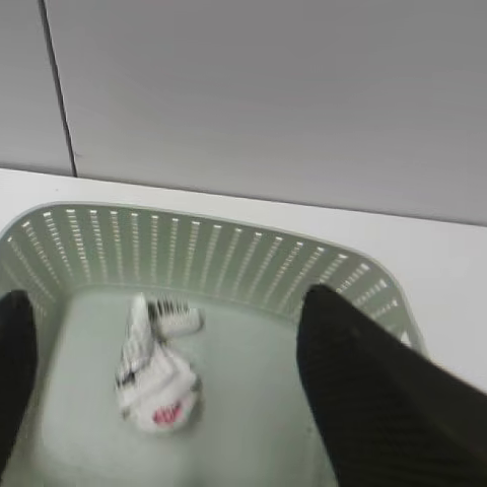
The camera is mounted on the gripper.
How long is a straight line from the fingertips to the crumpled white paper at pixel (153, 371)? about 15.7 centimeters
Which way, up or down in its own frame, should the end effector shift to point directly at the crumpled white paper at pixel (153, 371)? down
